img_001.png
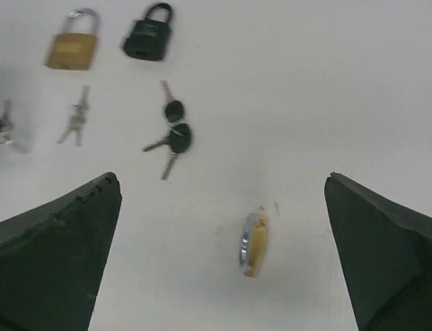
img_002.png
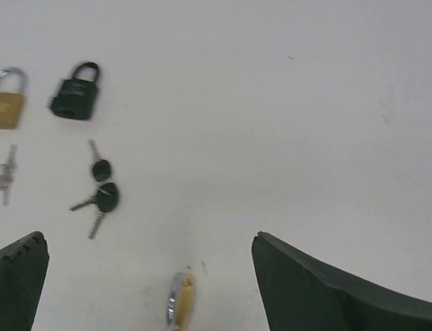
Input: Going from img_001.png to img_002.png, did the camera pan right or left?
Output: right
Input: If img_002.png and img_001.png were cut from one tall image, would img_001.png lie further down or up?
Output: down
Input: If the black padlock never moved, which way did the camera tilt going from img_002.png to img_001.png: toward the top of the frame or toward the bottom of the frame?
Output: toward the bottom of the frame
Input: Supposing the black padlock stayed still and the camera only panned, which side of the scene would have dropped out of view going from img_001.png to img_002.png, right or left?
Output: left
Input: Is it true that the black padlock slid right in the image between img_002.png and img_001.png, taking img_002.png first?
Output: yes
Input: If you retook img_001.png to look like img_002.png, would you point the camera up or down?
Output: up
